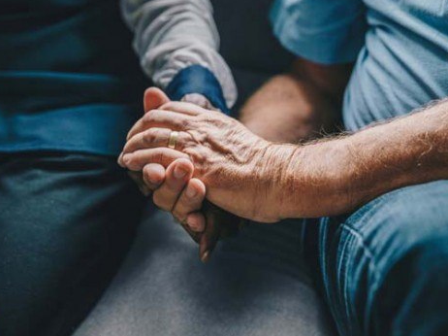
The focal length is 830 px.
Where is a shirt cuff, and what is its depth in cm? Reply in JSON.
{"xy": [198, 85], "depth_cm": 85.1}
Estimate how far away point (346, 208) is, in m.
0.701
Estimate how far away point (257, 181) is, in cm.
73.3
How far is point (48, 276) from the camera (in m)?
0.774
